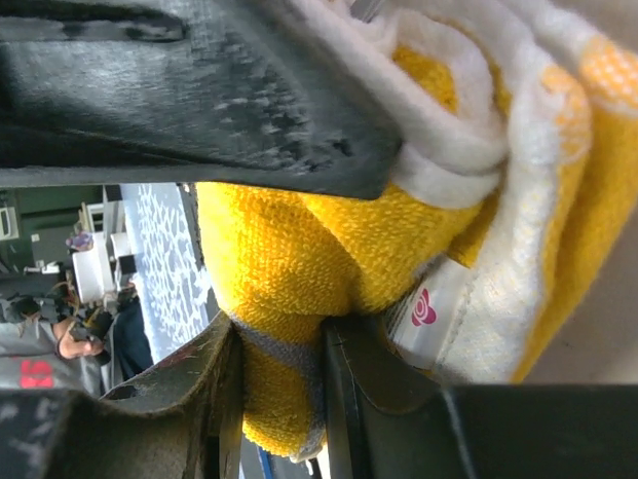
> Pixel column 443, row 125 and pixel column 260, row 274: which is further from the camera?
pixel column 260, row 274
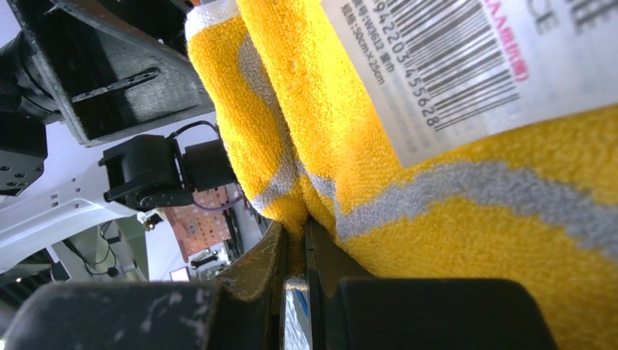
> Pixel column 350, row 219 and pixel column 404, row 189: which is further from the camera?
pixel column 350, row 219
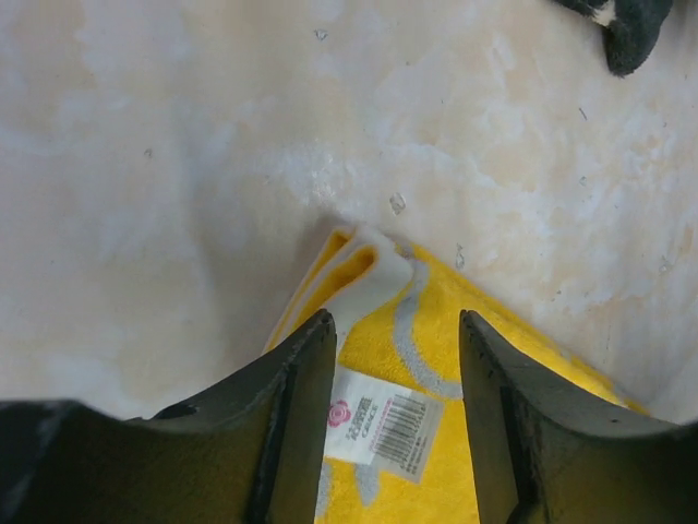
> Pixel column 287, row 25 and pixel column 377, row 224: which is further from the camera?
pixel column 377, row 224
